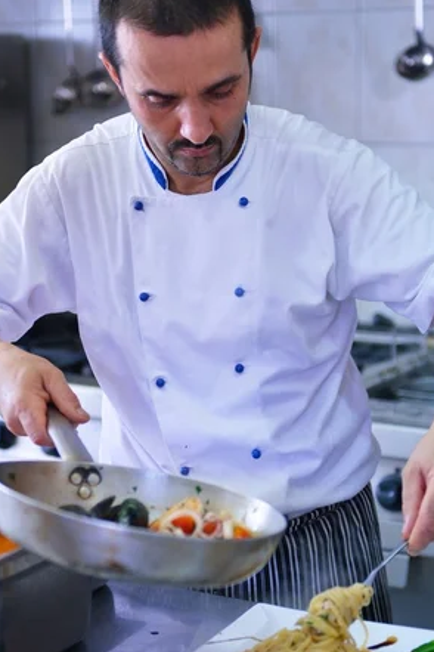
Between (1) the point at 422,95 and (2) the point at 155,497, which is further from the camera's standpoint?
(1) the point at 422,95

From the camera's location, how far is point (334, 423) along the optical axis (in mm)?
2015

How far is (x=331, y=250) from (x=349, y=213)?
6cm

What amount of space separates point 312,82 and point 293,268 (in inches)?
55.9

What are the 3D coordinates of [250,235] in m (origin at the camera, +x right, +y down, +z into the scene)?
(0.05, -0.14, 1.99)

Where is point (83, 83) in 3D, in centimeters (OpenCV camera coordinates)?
(-37, -68, 360)

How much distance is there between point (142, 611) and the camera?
5.58ft

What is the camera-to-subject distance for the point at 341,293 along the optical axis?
79.0 inches

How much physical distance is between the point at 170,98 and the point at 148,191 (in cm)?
30

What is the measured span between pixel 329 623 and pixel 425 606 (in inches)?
44.0

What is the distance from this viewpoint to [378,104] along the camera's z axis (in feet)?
10.6

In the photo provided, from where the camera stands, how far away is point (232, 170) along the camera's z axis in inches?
78.8

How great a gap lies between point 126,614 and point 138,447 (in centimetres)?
41

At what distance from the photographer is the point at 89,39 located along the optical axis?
360cm

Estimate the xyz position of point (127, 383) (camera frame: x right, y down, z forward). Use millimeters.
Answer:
(-142, 92, 2051)

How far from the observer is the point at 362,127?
10.7 feet

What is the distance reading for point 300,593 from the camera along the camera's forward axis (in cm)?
193

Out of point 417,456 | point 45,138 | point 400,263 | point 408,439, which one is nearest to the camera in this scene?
point 417,456

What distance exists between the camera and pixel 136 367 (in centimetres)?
204

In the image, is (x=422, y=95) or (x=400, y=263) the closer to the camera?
(x=400, y=263)

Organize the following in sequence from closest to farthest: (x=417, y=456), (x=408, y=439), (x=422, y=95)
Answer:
(x=417, y=456) < (x=408, y=439) < (x=422, y=95)

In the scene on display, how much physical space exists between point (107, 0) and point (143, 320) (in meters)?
0.49

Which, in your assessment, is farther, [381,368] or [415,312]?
[381,368]
